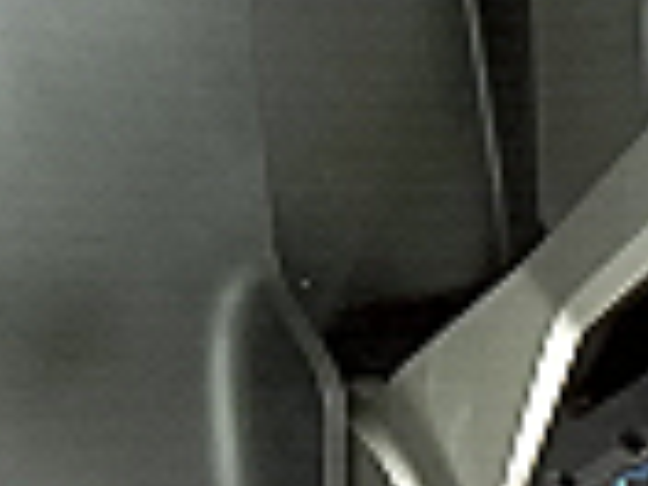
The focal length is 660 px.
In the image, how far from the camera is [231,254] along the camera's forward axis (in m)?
0.30

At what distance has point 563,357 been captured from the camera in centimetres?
23.2

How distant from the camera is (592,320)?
229 mm

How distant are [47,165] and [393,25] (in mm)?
231

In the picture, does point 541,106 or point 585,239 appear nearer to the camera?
point 585,239

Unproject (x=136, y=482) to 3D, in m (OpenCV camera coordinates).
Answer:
(-0.078, 0.100, 0.274)

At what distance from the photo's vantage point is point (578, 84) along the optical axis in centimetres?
44.7

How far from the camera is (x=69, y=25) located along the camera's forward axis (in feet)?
0.87

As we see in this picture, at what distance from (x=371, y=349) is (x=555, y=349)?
6.52 inches

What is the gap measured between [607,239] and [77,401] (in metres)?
0.21

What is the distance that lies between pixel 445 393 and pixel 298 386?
0.06 m

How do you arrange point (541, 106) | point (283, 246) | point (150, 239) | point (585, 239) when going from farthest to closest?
point (541, 106), point (283, 246), point (150, 239), point (585, 239)

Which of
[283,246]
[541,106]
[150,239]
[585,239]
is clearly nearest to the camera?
[585,239]

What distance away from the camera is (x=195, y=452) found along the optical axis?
0.29 meters

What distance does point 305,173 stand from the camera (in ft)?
1.20

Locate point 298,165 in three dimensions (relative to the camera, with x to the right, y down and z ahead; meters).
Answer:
(-0.013, -0.042, 0.364)

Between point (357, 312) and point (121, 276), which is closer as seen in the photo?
point (121, 276)

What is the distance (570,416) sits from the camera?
242 millimetres

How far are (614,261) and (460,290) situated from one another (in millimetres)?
203

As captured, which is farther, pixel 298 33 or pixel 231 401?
pixel 298 33

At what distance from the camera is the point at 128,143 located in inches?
10.89

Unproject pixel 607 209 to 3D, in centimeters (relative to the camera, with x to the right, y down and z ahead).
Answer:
(9.9, -1.2, 22.7)

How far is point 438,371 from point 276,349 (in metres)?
0.07
